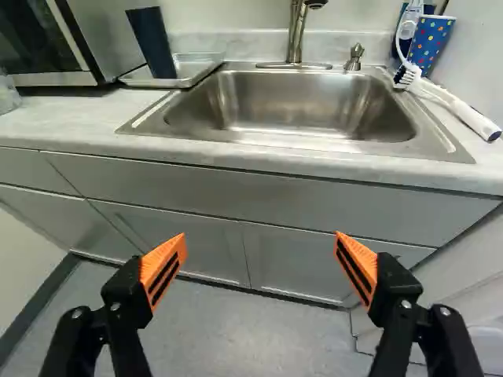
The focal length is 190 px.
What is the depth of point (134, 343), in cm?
8.7
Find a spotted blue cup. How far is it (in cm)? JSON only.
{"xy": [431, 41], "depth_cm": 47.6}
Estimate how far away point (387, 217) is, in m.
0.363
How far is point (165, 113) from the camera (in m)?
0.427
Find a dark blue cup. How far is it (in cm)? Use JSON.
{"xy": [151, 44], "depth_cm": 49.9}
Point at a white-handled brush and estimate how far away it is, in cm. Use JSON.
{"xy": [464, 114], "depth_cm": 35.3}
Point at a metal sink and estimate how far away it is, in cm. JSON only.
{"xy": [295, 105], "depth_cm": 68.4}
